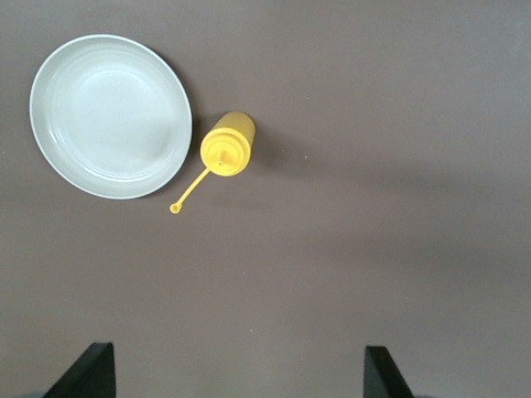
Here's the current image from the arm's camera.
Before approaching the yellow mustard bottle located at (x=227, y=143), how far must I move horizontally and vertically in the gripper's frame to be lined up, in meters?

0.028 to the left, 0.084 up

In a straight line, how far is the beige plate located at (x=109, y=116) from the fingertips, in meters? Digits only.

0.450

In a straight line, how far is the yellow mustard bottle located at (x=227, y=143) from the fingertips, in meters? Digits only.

0.258

